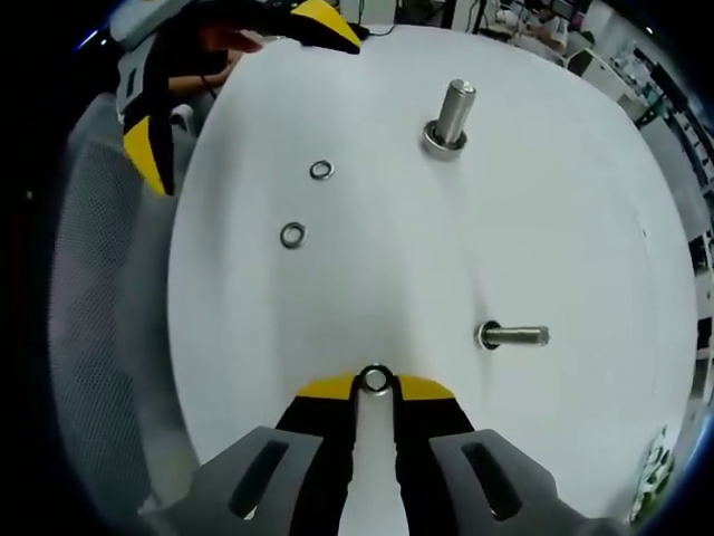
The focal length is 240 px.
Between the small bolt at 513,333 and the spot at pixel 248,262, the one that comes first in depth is the small bolt at 513,333.
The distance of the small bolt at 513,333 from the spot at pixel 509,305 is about 4.6 cm.
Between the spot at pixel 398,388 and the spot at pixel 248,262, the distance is 12.7 cm.
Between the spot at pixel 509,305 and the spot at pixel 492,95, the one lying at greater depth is the spot at pixel 492,95.
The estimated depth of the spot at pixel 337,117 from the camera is 18.3 cm.
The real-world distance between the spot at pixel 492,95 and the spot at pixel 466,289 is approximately 24.8 cm.
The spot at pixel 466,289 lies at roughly 14.5 cm from the camera.
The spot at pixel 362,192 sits 16.2 cm from the camera.
